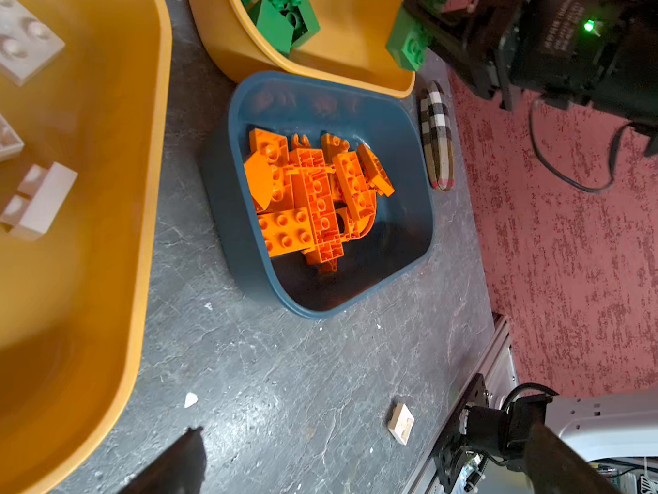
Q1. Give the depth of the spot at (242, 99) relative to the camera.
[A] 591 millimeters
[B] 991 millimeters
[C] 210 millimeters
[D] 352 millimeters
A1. C

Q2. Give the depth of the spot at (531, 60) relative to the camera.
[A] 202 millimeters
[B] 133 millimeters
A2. A

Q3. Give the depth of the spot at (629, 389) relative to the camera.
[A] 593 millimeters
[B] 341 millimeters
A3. A

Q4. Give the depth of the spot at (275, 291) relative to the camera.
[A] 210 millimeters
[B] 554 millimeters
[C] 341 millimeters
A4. A

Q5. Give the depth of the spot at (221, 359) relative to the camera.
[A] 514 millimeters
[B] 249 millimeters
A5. B

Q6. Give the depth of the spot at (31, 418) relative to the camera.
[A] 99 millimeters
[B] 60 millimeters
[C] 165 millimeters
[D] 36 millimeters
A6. C

